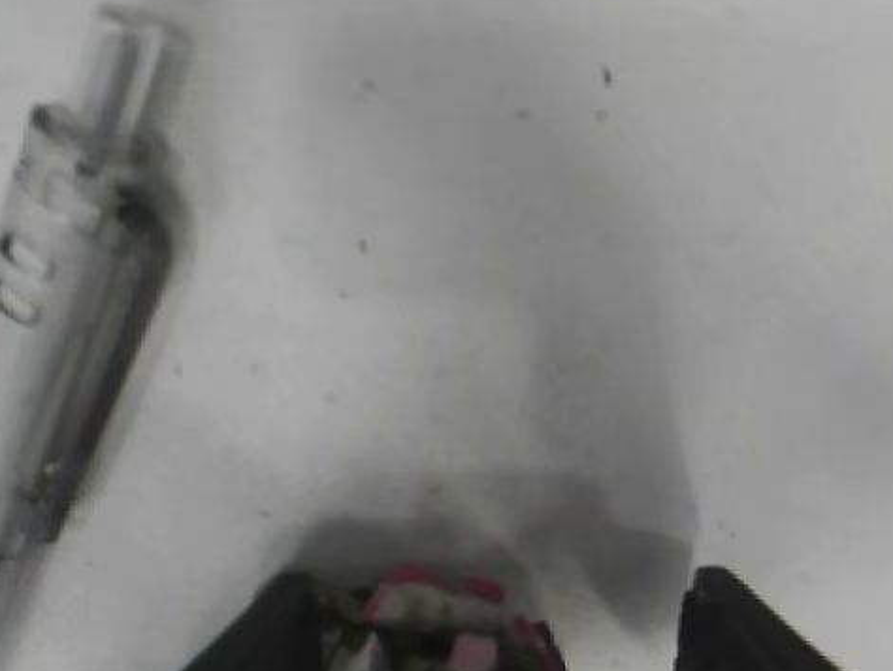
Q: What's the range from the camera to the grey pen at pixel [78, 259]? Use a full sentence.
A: In this image, the depth of the grey pen is roughly 9.1 cm.
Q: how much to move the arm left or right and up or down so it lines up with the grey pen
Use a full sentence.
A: Lining the jaws up with the grey pen requires a translation of 4.1 cm left and 4.9 cm up.
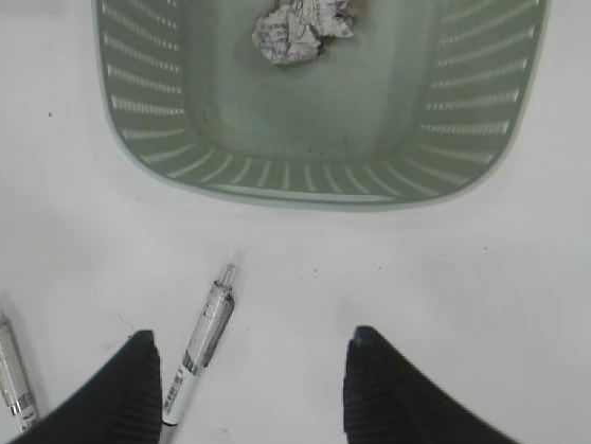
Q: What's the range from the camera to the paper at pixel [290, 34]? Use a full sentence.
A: In this image, the depth of the paper is roughly 24.6 cm.
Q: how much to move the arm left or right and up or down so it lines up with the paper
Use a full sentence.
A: Lining the jaws up with the paper requires a translation of 2.3 cm right and 5.7 cm up.
